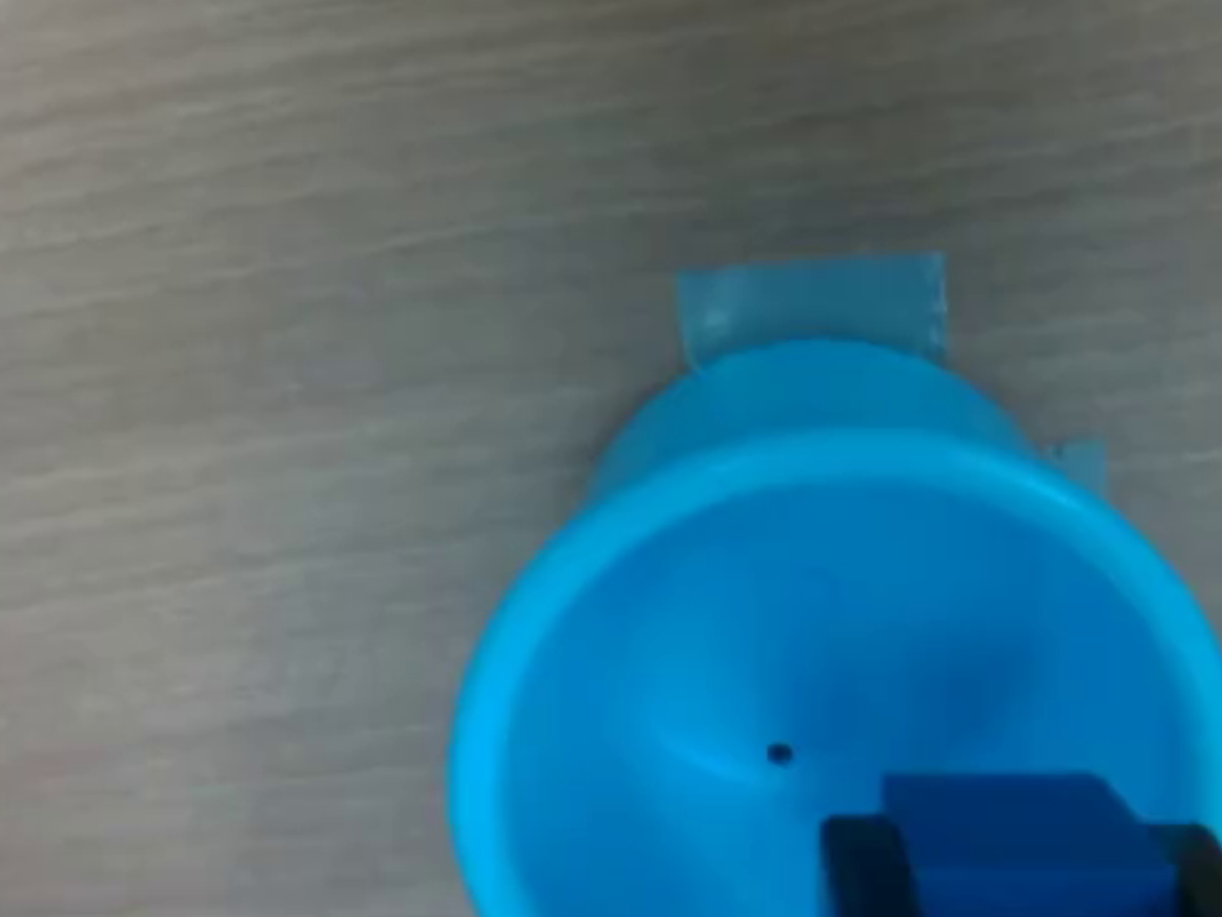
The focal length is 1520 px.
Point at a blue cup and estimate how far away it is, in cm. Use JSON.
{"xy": [823, 583], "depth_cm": 25.9}
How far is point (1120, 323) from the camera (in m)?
0.251
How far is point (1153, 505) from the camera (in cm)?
26.1
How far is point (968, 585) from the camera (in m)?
0.252
